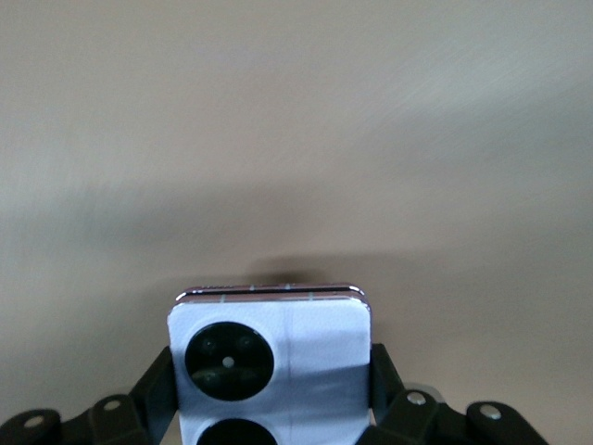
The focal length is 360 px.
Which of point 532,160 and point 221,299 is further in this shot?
point 532,160

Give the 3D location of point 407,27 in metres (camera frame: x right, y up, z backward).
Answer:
(0.050, 0.091, -0.164)

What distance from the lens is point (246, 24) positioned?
0.166 meters

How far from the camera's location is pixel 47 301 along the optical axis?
0.632ft

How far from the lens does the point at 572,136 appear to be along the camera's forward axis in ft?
0.560

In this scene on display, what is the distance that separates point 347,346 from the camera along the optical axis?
0.131 m

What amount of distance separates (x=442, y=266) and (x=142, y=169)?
0.160 metres

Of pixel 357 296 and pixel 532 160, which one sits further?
pixel 532 160

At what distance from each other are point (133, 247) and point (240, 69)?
105 millimetres

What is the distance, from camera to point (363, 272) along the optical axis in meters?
0.186

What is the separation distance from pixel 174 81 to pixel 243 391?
0.466ft

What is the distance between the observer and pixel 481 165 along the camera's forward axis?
0.175 meters

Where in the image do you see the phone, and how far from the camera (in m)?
(271,366), 0.130 m

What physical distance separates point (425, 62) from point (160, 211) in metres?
0.148

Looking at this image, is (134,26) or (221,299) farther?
(134,26)

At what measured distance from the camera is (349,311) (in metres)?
0.129

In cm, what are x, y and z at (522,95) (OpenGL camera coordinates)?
(10.6, 6.1, -16.8)

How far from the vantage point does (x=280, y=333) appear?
0.424ft
